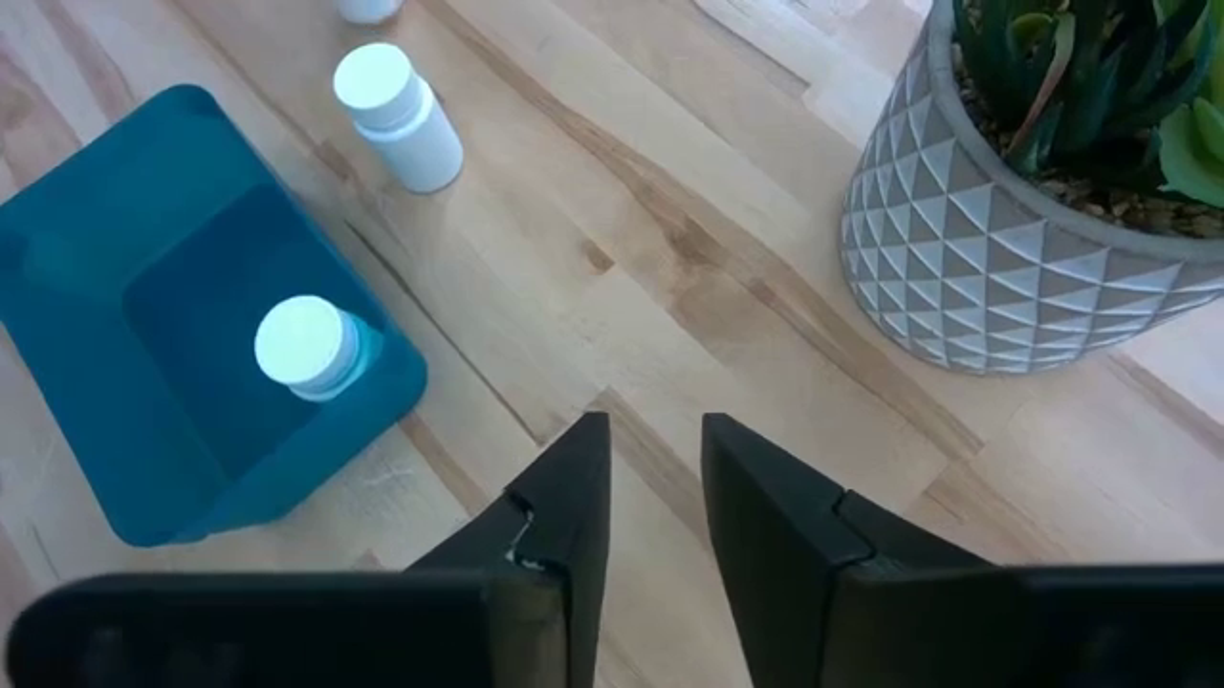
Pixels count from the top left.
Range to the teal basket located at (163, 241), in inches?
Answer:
The depth is 13.2 inches.
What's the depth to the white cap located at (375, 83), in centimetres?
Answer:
Estimated at 27.4 centimetres.
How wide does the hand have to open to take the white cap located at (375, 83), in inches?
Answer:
I'd put it at 1.3 inches.
